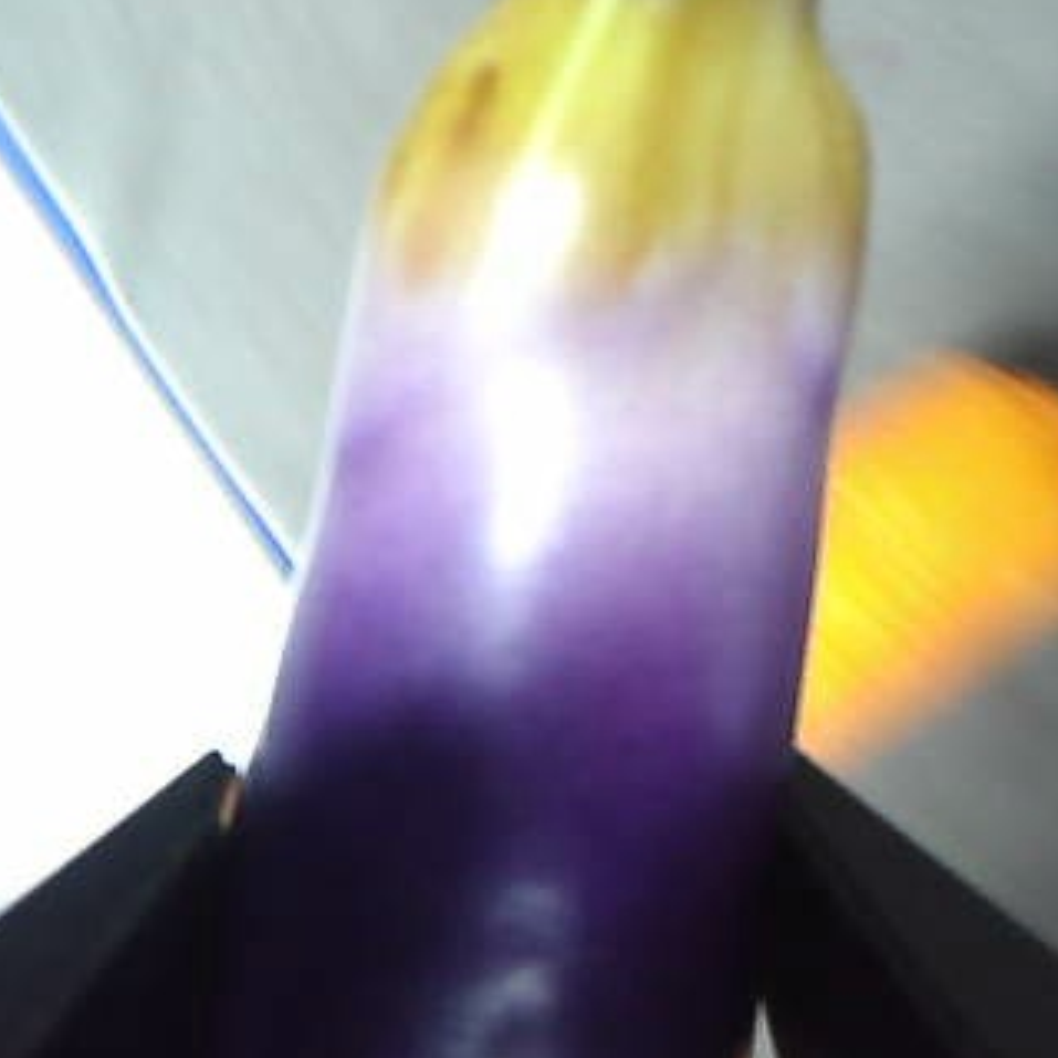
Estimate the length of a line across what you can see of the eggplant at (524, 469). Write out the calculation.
True span ≈ 3.4 cm
Endpoints: (334, 446), (818, 506)
Apparent span = √((818 - 334)² + (506 - 446)²) = 488 px
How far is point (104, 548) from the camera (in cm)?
30.6
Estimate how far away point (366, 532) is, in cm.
10.0
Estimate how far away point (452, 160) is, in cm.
10.5
